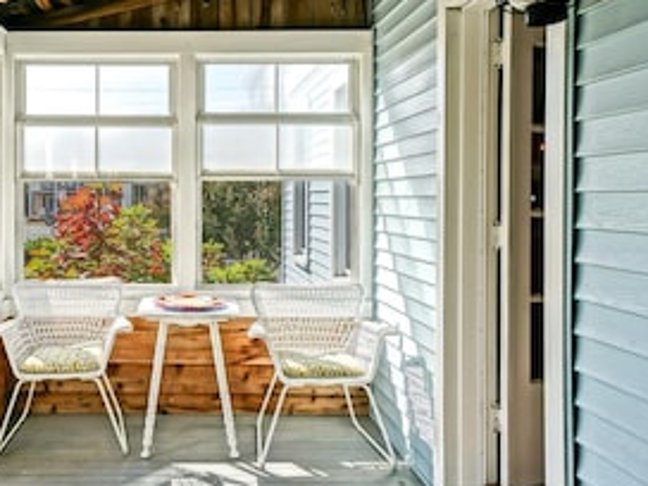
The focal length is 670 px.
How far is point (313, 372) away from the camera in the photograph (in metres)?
3.62

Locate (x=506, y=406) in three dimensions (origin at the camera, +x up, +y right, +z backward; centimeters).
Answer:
(-70, 75, -324)

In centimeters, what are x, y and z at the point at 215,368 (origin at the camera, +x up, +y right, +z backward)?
(-78, -71, -422)

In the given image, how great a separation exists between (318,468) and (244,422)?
0.76 meters

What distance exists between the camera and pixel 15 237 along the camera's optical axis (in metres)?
4.14

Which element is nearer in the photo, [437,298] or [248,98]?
[437,298]

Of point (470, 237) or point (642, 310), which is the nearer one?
point (642, 310)

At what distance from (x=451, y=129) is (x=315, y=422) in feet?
6.93

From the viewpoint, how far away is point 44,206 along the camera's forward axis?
4219mm

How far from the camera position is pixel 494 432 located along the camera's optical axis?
10.8ft

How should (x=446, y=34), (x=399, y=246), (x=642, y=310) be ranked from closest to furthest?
(x=642, y=310)
(x=446, y=34)
(x=399, y=246)

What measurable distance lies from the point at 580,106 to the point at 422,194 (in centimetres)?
134

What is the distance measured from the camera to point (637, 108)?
1941 mm

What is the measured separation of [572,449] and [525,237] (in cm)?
114

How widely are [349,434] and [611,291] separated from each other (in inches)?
95.5

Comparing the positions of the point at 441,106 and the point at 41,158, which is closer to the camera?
the point at 441,106

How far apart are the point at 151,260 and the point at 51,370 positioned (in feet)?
3.81

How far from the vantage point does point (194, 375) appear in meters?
4.35

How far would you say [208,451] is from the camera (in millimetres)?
3741

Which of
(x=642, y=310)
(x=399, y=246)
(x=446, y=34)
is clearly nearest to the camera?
(x=642, y=310)

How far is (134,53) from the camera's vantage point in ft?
13.8

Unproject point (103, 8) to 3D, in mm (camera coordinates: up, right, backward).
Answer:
(1542, -1445, -4100)

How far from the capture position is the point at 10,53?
4.00 metres
